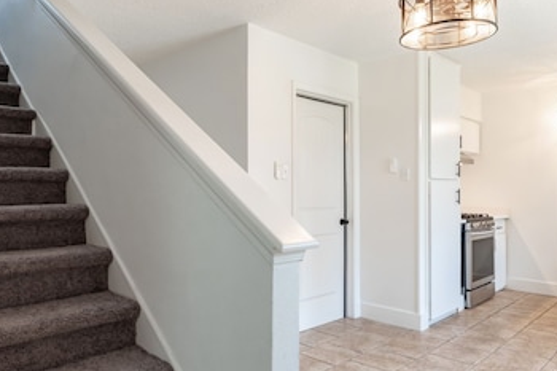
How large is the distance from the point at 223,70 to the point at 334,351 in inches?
88.5

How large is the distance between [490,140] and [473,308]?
7.11ft

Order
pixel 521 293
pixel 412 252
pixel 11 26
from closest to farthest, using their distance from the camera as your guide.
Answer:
pixel 11 26, pixel 412 252, pixel 521 293

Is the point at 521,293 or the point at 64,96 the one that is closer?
the point at 64,96

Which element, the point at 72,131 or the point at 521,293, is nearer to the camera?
the point at 72,131

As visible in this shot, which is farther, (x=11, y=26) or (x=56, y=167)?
(x=11, y=26)

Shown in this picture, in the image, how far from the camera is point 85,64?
7.24 ft

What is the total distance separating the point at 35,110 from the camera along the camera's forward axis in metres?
2.68

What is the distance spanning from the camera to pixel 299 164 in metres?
3.78

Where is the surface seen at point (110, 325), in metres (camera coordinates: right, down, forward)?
(-0.65, 0.54, 1.75)

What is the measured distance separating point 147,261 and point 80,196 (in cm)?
69

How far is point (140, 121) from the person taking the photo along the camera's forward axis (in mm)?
1816

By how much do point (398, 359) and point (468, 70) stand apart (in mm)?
2964

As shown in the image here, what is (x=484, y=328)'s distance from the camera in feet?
13.2

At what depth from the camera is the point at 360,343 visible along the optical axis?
3.58 m

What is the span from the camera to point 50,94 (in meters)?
2.52

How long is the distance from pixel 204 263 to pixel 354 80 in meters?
3.22

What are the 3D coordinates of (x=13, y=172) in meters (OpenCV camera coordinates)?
(-1.26, -0.06, 2.16)

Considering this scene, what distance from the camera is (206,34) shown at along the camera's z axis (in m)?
3.54

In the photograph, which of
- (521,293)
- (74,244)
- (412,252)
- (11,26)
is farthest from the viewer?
(521,293)

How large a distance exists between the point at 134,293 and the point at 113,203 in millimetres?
418

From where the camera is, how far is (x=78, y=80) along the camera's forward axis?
89.0 inches

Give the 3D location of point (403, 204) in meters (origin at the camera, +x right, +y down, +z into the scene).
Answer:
(1.07, 0.17, 4.05)
